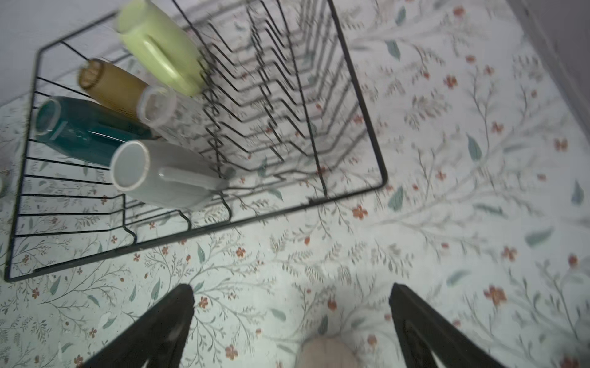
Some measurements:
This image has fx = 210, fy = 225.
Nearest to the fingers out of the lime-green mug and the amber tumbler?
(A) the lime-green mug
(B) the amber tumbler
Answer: A
